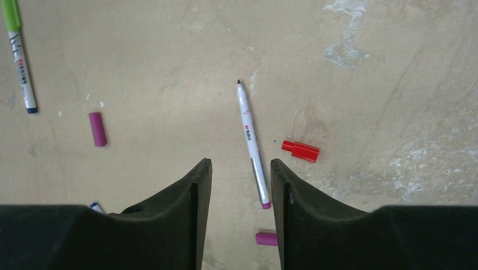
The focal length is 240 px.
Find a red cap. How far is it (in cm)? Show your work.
Location: (300, 151)
Opposite edges: (282, 144), (318, 156)
Size in pixels = sqrt((318 - 282)^2 + (156 - 144)^2) = 38 px
Actual size ≈ 3.4 cm
Depth = focal length * actual size / size in pixels = 240 * 3.4 / 38 = 21.5 cm
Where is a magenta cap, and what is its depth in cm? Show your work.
Location: (97, 129)
Opposite edges: (94, 112), (101, 147)
Size in pixels = sqrt((101 - 94)^2 + (147 - 112)^2) = 36 px
Actual size ≈ 4.2 cm
Depth = focal length * actual size / size in pixels = 240 * 4.2 / 36 = 28.0 cm
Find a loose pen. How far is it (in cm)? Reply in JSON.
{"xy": [252, 148], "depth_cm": 24.1}
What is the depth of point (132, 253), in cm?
5.1
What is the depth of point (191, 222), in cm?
9.0
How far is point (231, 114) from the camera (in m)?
0.247
